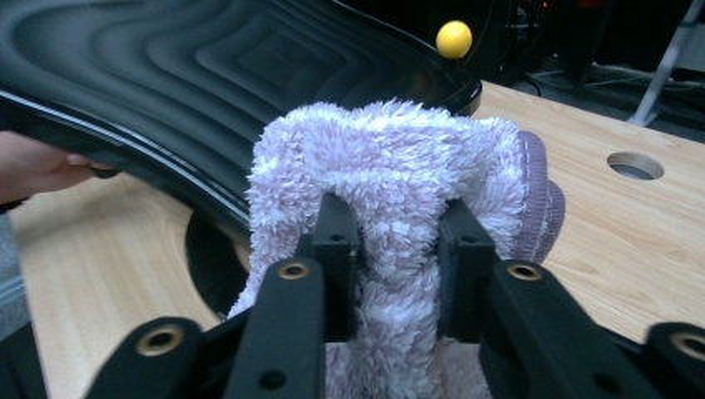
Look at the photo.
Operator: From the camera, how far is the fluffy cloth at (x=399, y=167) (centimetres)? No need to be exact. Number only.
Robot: 9
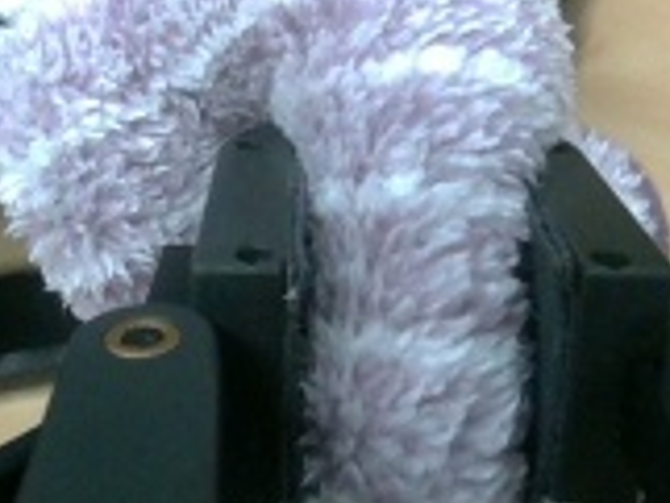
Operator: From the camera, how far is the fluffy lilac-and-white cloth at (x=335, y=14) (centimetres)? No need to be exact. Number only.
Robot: 9
